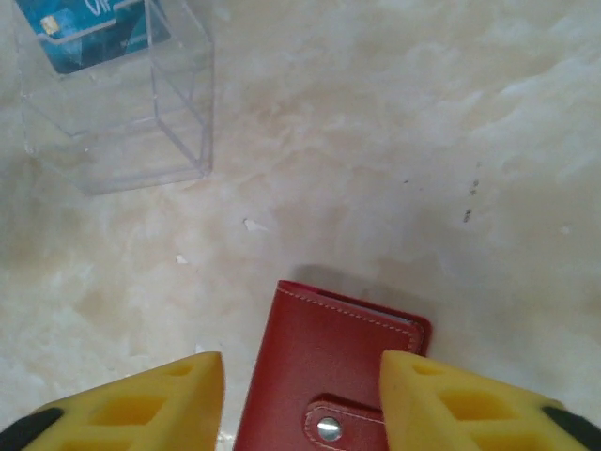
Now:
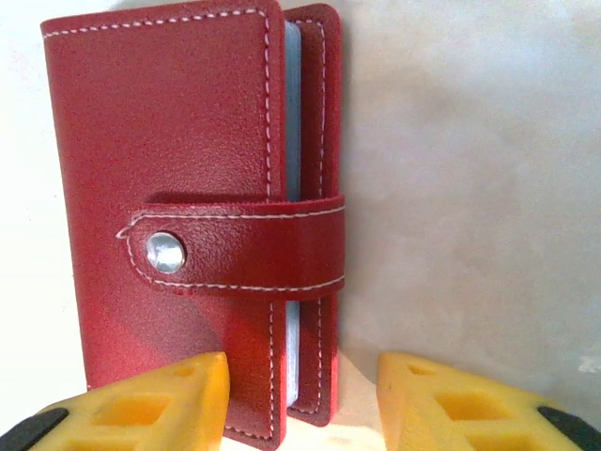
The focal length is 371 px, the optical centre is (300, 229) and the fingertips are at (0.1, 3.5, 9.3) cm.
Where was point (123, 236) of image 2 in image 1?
[306, 413]
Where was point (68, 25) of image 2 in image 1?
[293, 290]
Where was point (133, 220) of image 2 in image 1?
[317, 405]
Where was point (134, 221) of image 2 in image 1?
[316, 408]
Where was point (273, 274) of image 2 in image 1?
out of view
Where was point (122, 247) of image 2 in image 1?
[302, 418]
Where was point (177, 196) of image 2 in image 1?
[341, 398]
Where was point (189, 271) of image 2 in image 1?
[339, 442]
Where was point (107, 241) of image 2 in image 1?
[292, 413]
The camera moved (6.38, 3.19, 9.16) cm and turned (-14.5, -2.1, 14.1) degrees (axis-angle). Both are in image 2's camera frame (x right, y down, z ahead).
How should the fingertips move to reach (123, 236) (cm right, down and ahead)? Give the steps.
Match in image 1: (306, 413)
Lens distortion: small
Corrected for the turn = (306, 413) rotated by (14.5, 2.1, -14.1) degrees = (349, 300)
Parallax in x = 349 − 123 = 226 px
Pixels from centre = 349 − 300 = 49 px
Depth = (focal length × move right − pixels from centre × move ahead) / parallax = (371 × 6.38 − 49 × 9.16) / 226 = (2366.98 − 448.84) / 226 = 1918.14 / 226 = 8.5 cm
Right of the camera = (x − centre x) × depth / focal length = (123 − 300) × 8.5 / 371 = -4.1 cm
Down from the camera = (y − centre y) × depth / focal length = (236 − 229) × 8.5 / 371 = 0.2 cm
Offset = (right, down, depth) − fingertips = (-4.1, 0.2, 8.5) − (0.1, 3.5, 9.3) = (-4.2, -3.3, -0.8) cm
Is that point where the fingertips would close? no
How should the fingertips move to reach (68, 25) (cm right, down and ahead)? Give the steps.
Match in image 1: (293, 290)
Lens distortion: small
Corrected for the turn = (293, 290) rotated by (14.5, 2.1, -14.1) degrees = (310, 195)
Parallax in x = 310 − 68 = 242 px
Pixels from centre = 310 − 300 = 10 px
Depth = (focal length × move right − pixels from centre × move ahead) / parallax = (371 × 6.38 − 10 × 9.16) / 242 = (2366.98 − 91.6) / 242 = 2275.38 / 242 = 9.4 cm
Right of the camera = (x − centre x) × depth / focal length = (68 − 300) × 9.4 / 371 = -5.9 cm
Down from the camera = (y − centre y) × depth / focal length = (25 − 229) × 9.4 / 371 = -5.2 cm
Offset = (right, down, depth) − fingertips = (-5.9, -5.2, 9.4) − (0.1, 3.5, 9.3) = (-6.0, -8.7, 0.1) cm
Is that point where the fingertips would close? no
